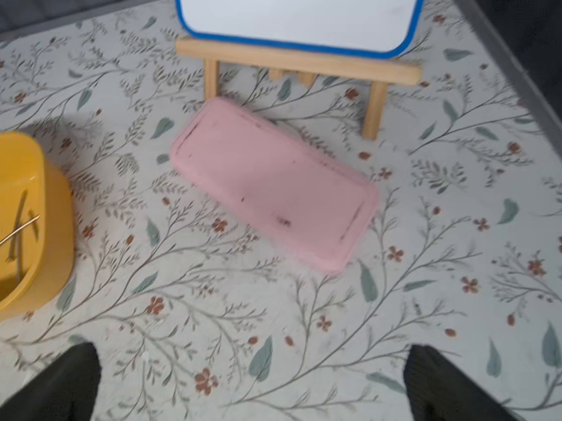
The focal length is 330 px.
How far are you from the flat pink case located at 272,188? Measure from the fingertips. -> It measures 21.7 cm.
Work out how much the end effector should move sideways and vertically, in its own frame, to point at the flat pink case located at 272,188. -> It's 1.4 cm right and 6.0 cm down.
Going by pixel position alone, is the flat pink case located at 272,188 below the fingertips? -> No.
